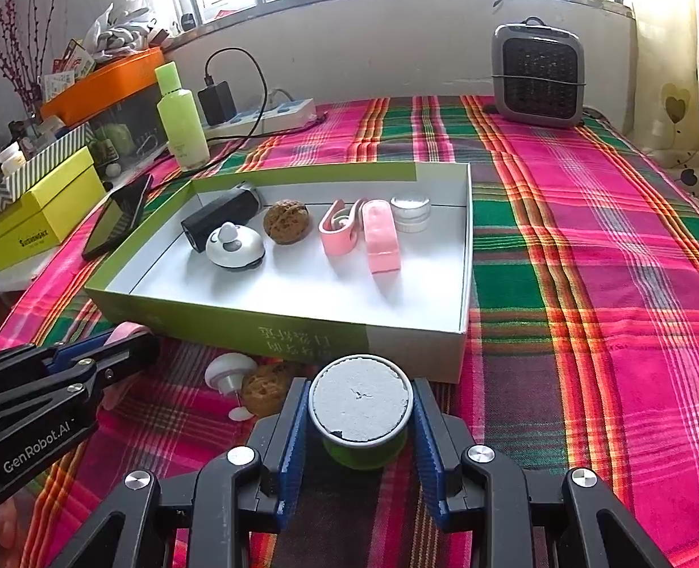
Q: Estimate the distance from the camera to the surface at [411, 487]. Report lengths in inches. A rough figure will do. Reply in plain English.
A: Depth: 5 inches.
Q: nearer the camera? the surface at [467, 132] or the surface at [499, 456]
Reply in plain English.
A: The surface at [499, 456] is nearer the lens.
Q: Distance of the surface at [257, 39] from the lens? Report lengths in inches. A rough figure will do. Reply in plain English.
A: Around 21 inches.
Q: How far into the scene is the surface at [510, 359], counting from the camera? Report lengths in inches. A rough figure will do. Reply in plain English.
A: Its depth is about 6 inches.
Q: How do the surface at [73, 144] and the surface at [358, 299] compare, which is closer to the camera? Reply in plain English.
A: The nearer one is the surface at [358, 299].
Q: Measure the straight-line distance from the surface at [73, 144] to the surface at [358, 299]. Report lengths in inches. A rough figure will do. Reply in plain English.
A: Close to 22 inches.
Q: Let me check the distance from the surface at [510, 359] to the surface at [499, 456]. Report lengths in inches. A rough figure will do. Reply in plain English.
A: ~3 inches
